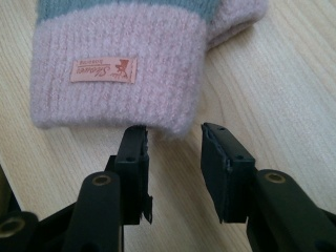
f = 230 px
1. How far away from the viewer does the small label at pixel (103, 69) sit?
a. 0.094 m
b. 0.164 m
a.
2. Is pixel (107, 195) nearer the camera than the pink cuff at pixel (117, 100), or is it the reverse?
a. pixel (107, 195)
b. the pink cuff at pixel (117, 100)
a.
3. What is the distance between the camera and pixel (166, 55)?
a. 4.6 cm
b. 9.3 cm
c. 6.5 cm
b.
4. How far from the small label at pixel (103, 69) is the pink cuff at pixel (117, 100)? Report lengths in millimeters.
14 mm
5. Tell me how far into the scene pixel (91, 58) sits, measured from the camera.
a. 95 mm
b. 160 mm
a.
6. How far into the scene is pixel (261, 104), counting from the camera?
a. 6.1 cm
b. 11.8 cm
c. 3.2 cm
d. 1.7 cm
b.
